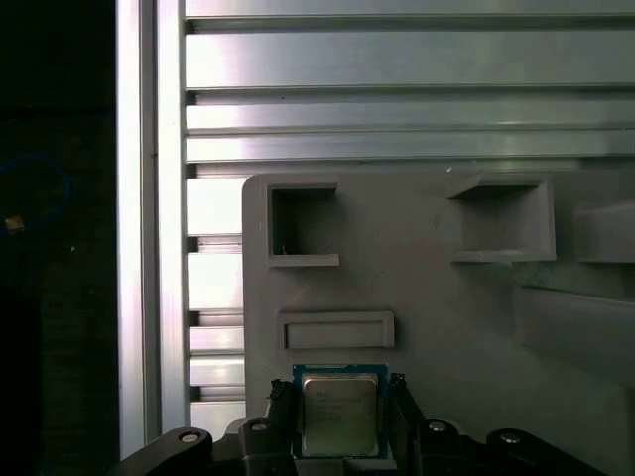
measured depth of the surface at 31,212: 106.2 centimeters
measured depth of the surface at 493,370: 20.5 centimeters
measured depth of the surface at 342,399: 14.7 centimeters
